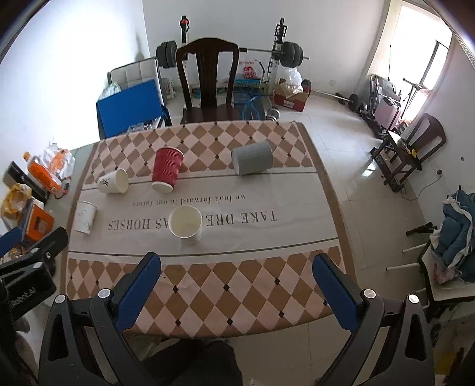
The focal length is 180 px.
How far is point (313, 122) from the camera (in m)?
1.847
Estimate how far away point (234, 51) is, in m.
0.910
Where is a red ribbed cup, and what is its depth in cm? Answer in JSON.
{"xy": [169, 158], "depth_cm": 46.9}
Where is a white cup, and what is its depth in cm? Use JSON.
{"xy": [185, 220], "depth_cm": 40.2}
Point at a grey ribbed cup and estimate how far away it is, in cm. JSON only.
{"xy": [249, 158], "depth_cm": 48.2}
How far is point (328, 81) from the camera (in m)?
2.013
